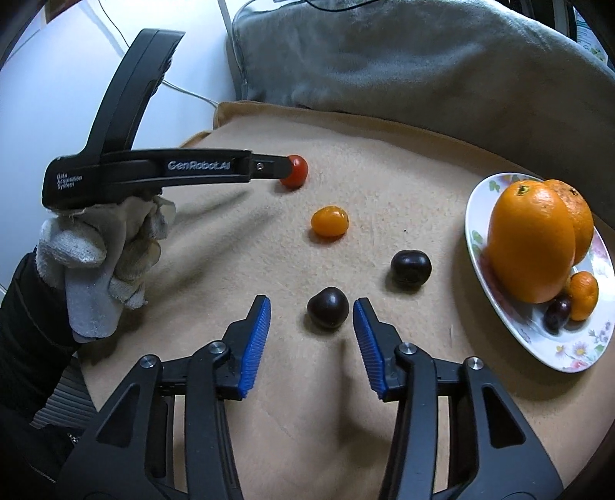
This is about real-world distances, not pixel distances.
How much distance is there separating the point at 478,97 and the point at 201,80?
0.416 meters

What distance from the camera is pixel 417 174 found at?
0.688 ft

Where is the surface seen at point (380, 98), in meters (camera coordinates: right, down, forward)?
(0.081, -0.164, 0.223)

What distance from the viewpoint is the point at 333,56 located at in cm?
22.1

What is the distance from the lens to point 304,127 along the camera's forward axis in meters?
0.302

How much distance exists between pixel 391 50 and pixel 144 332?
360 mm

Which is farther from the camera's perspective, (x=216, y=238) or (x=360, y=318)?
(x=216, y=238)

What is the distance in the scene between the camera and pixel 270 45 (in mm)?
271

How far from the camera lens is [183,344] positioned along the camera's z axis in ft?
0.468

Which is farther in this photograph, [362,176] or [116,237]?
[362,176]

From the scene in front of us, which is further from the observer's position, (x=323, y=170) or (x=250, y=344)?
(x=323, y=170)

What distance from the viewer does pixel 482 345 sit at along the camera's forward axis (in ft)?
0.352

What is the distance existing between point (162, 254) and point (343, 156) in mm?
217

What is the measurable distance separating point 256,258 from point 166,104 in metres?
0.330

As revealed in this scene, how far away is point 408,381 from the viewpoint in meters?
0.061

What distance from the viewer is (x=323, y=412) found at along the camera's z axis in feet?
0.348

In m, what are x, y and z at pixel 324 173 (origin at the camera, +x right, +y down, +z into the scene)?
(0.016, -0.071, 0.234)

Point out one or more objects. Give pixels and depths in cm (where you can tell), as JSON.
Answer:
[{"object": "plate", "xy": [576, 354]}, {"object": "small orange fruit", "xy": [329, 220], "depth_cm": 17.3}]
